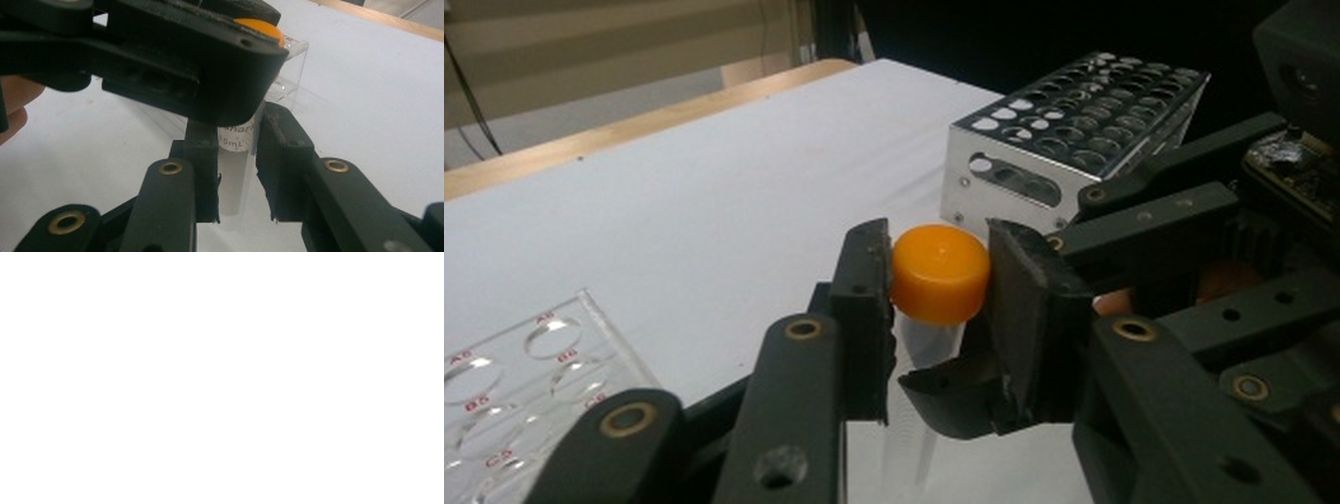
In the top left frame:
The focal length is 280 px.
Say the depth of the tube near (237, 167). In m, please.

Close to 0.098 meters.

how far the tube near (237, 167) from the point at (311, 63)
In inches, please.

My estimate is 10.4 inches.

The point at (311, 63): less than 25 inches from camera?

yes

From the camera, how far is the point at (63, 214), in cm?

About 5.9 centimeters from the camera.

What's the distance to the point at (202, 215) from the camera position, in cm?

The camera is 8.0 centimeters from the point at (202, 215).

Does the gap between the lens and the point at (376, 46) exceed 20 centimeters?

yes

